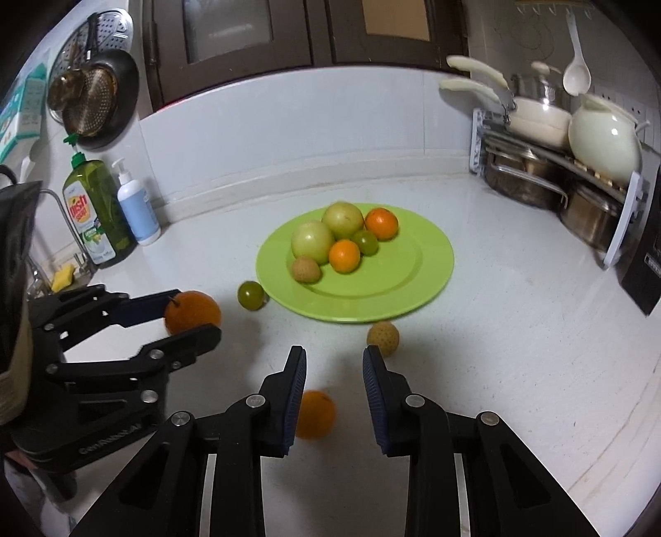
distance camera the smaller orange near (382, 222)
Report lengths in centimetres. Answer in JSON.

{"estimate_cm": 28}

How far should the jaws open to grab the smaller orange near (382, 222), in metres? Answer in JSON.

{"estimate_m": 0.04}

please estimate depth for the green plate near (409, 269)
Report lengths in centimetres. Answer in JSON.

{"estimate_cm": 26}

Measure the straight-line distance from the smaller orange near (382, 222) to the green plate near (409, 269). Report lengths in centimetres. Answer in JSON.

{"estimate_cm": 6}

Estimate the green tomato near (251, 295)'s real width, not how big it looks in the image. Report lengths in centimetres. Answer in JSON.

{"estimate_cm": 3}

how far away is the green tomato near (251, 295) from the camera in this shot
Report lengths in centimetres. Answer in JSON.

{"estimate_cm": 23}

